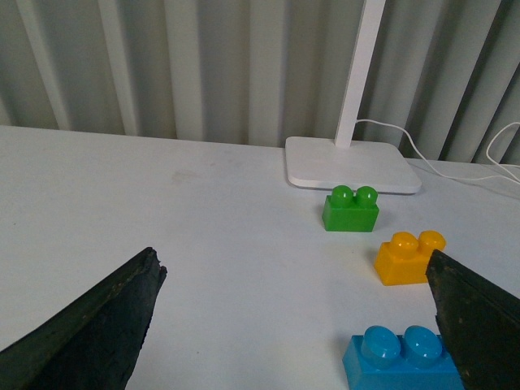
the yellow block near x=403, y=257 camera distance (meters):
0.34
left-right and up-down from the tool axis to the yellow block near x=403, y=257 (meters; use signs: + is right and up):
[0.14, -0.15]
